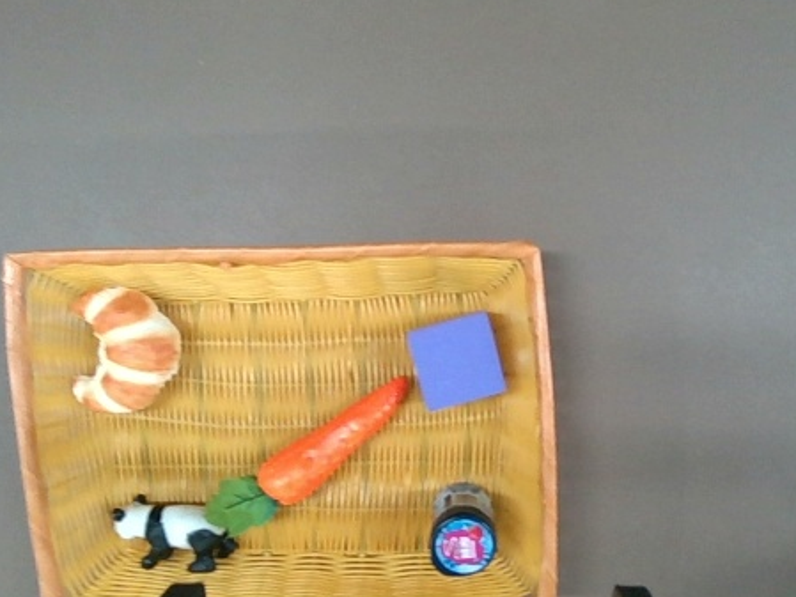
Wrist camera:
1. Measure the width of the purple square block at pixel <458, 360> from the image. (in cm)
approx. 6.3 cm
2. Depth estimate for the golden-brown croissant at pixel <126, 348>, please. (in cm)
approx. 50.8 cm
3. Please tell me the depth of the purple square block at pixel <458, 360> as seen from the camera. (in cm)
approx. 50.1 cm
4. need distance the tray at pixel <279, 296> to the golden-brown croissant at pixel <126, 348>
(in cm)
approx. 11.8 cm
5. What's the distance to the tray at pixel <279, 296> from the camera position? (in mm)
approx. 545 mm
